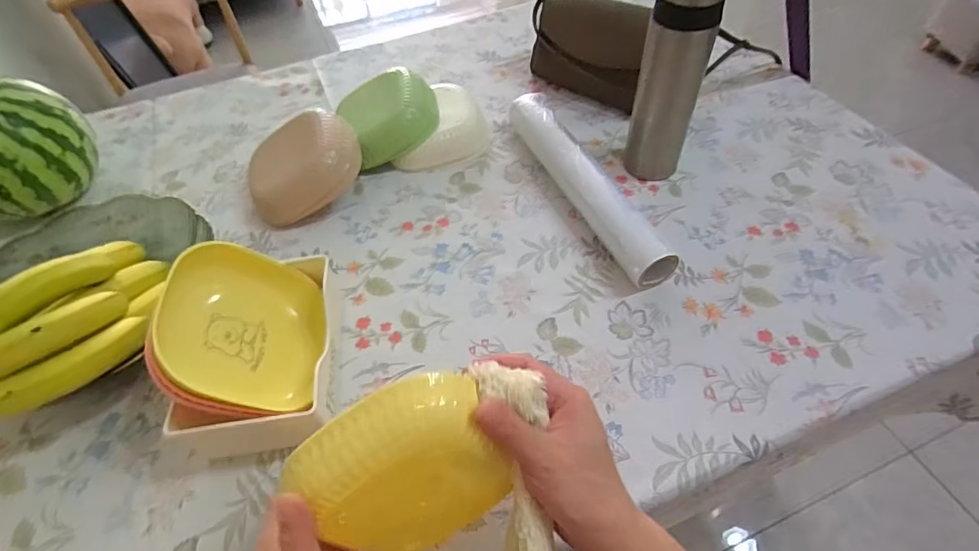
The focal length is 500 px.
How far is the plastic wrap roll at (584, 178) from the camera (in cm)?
58.1
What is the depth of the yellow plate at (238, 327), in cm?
42.6
